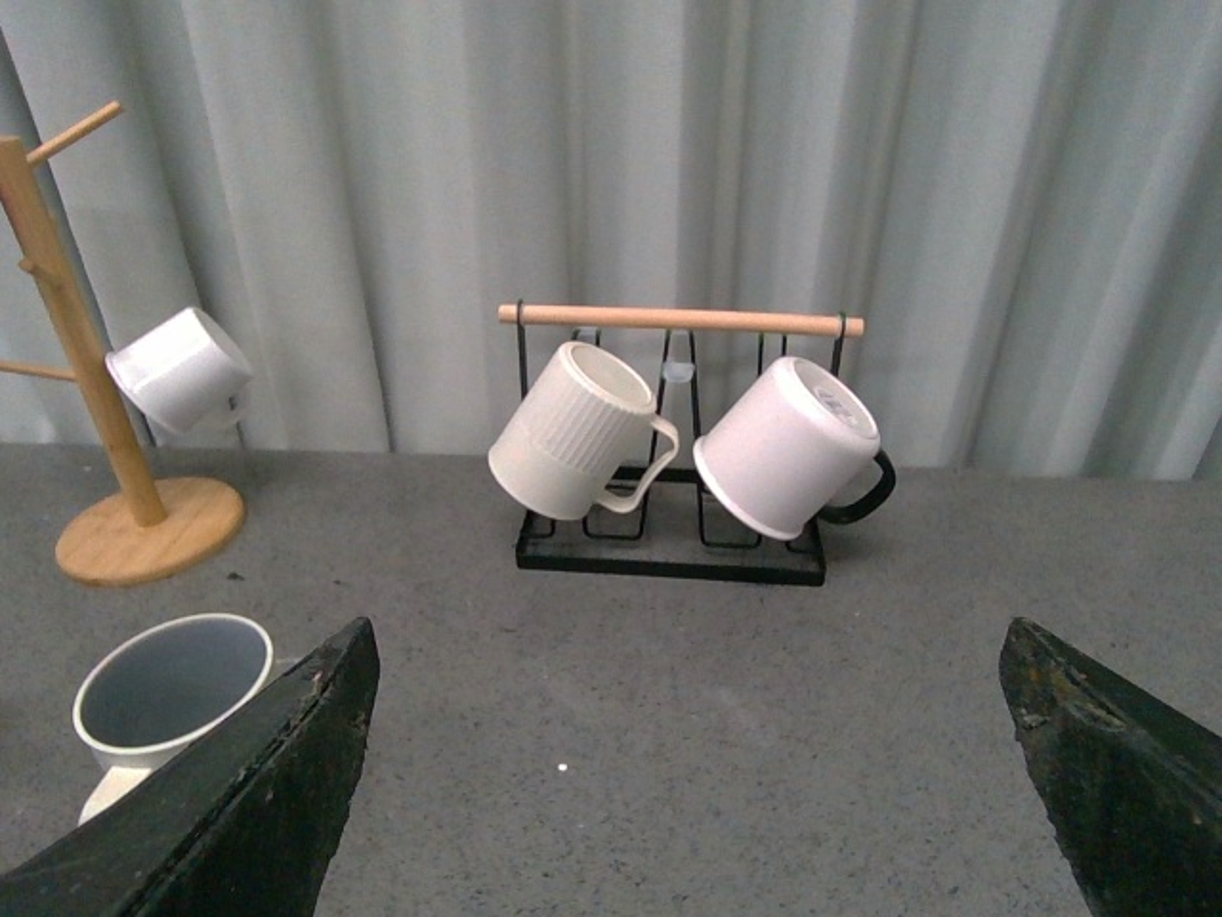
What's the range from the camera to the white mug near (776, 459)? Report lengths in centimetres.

46.5 cm.

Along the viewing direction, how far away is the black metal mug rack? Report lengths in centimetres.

57.4 cm.

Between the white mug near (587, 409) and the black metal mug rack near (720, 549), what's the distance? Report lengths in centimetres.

17.2 cm.

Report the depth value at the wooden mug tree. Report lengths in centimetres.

58.1 cm.

